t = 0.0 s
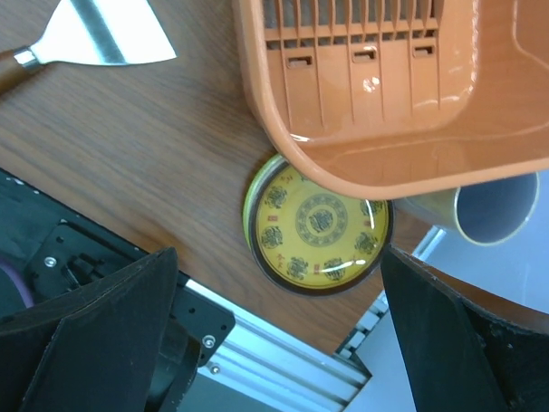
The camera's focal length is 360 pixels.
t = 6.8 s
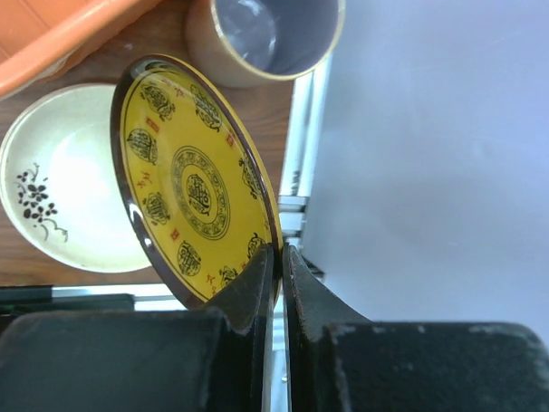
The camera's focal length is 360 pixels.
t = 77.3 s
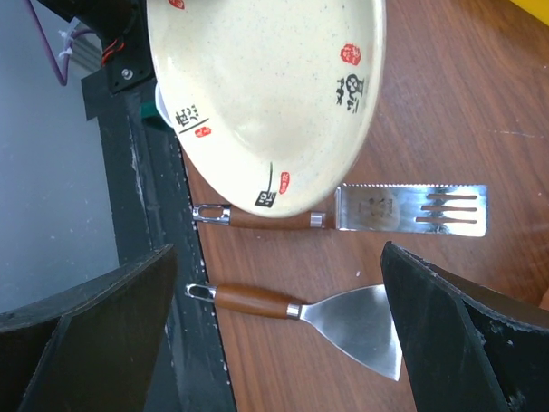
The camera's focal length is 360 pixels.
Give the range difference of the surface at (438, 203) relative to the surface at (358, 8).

215 mm

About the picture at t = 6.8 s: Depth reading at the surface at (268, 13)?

312 mm

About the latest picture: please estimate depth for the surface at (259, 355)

369 mm

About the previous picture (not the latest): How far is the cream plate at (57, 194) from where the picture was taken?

283 mm

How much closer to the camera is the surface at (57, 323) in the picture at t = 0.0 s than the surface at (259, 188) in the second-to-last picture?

73 mm

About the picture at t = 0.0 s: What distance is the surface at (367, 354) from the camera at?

464 mm

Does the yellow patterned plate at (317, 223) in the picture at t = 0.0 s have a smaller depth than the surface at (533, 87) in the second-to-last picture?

No

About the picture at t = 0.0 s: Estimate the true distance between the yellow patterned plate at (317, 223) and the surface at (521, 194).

186 mm

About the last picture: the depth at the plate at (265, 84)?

172 mm

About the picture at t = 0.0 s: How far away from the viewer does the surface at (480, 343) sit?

74 mm

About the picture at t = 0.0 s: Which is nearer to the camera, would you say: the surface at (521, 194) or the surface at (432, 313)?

The surface at (432, 313)

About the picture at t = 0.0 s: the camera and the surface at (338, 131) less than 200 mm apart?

No

